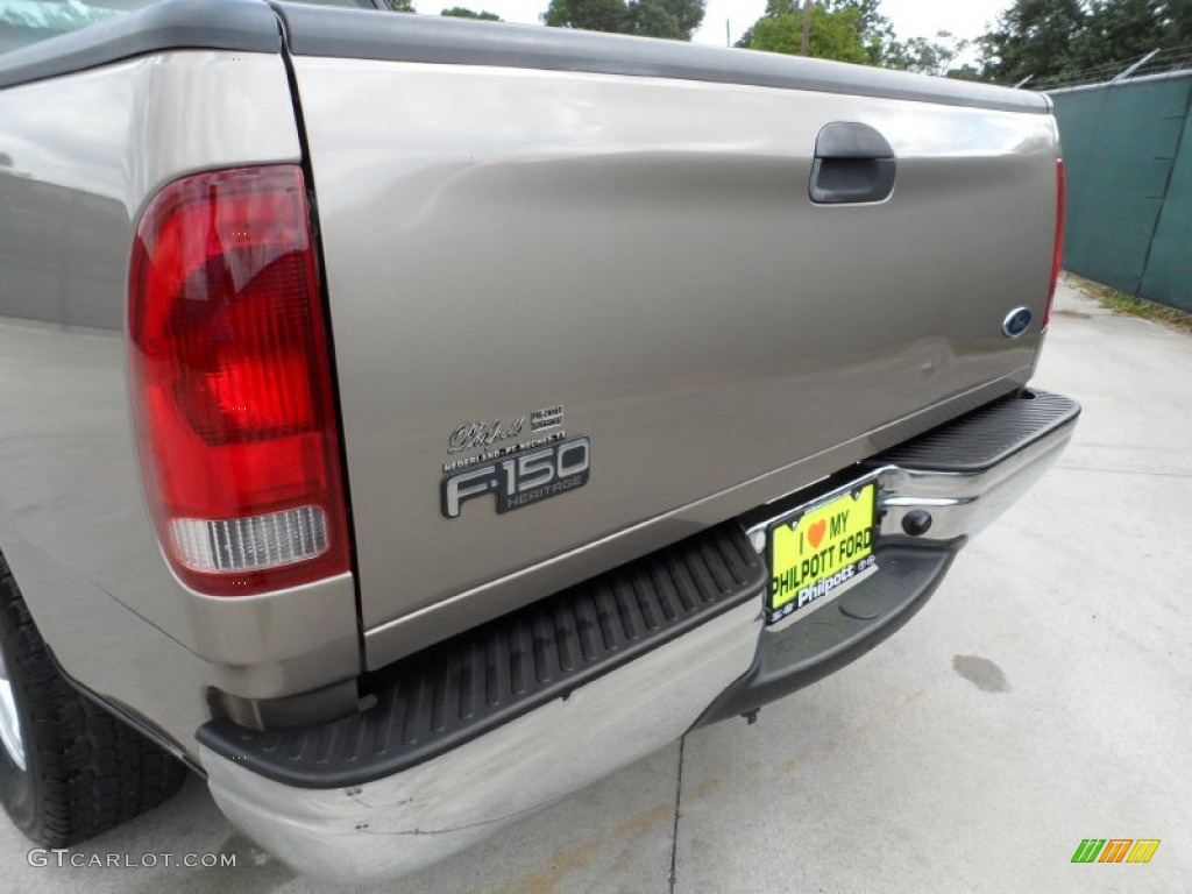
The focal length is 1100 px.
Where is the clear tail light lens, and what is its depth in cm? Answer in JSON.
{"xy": [236, 384], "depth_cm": 109.3}
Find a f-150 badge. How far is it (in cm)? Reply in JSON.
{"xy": [519, 477], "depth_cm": 125.9}
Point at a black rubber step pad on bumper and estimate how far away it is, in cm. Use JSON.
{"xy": [508, 666], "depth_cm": 131.7}
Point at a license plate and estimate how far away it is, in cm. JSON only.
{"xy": [821, 551], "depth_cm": 174.4}
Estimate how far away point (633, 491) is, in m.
1.412
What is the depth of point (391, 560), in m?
1.198
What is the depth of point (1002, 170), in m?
1.854
